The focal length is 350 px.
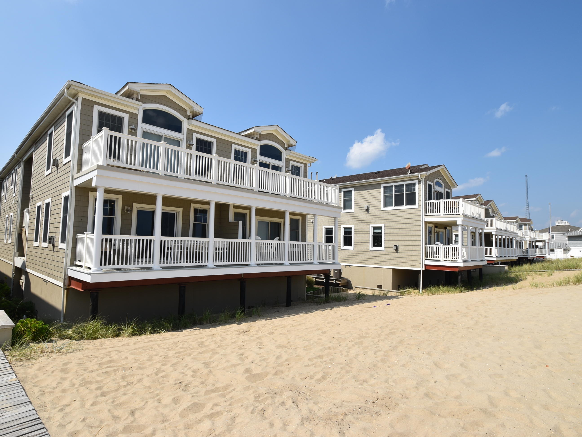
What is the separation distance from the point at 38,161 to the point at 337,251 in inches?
584

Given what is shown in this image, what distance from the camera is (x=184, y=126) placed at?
13279mm

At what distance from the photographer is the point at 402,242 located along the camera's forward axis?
2216 cm

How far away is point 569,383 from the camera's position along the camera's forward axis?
587 cm

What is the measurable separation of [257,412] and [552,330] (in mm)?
8251

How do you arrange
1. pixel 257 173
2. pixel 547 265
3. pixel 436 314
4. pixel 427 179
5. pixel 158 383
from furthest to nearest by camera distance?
pixel 547 265
pixel 427 179
pixel 257 173
pixel 436 314
pixel 158 383

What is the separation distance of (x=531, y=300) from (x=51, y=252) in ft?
56.1

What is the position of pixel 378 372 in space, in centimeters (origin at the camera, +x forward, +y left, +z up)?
(627, -155, -273)

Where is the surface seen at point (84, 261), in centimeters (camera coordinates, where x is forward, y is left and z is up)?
(930, 560, -116)

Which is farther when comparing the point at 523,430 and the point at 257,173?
the point at 257,173

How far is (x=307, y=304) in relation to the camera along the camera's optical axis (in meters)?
14.6

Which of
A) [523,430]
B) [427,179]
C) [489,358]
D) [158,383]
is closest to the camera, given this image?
[523,430]

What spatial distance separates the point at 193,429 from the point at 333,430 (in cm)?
175

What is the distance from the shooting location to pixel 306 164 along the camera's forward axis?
62.8ft

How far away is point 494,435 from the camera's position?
170 inches

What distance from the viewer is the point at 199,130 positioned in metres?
13.9

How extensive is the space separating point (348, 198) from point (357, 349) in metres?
18.0

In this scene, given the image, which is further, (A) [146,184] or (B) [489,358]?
(A) [146,184]

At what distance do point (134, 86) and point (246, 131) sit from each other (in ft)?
17.9

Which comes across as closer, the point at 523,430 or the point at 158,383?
the point at 523,430

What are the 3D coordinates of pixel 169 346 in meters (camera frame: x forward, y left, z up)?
(7.67, 2.70, -2.83)

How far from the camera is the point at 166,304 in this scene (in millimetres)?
11609

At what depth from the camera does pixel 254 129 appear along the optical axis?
1583cm
